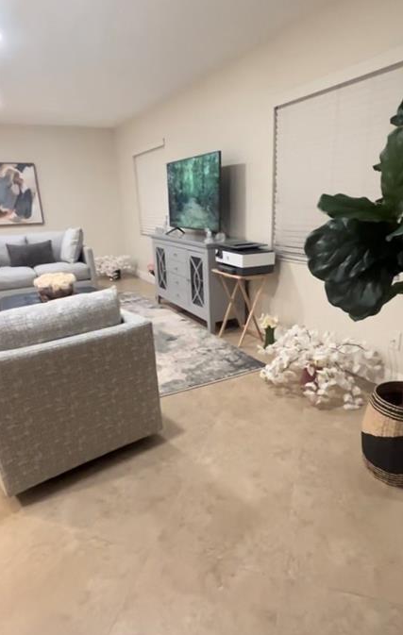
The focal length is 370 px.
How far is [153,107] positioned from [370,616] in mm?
5269

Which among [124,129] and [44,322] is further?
[124,129]

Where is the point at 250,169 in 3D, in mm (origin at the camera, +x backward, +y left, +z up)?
(-3297, -433, 1296)

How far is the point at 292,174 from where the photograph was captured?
2889 mm

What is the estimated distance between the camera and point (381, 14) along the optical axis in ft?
6.94

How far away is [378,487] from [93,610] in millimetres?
1234

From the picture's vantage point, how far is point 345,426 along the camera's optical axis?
6.78ft

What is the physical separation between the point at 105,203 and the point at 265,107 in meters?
4.10

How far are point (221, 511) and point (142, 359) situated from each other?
782 mm

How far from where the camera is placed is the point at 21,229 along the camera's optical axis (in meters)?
5.93

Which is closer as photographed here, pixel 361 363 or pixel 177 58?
pixel 361 363

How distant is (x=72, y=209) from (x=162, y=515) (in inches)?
226

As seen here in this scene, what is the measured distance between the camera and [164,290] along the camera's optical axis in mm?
4492

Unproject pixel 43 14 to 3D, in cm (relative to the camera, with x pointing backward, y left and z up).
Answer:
(-244, 99, 191)

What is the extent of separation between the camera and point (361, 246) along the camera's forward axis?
1333mm

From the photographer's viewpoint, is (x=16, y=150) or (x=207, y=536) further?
(x=16, y=150)

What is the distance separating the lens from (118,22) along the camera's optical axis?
2.56 metres

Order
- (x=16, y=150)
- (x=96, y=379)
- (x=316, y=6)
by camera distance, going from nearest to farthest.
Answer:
(x=96, y=379) < (x=316, y=6) < (x=16, y=150)

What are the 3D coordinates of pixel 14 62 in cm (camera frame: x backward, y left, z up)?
(-320, 155, 211)

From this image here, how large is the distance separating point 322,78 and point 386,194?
5.59 feet

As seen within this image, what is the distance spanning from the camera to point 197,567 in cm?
130

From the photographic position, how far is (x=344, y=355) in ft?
8.07

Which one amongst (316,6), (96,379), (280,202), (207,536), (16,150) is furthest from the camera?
(16,150)
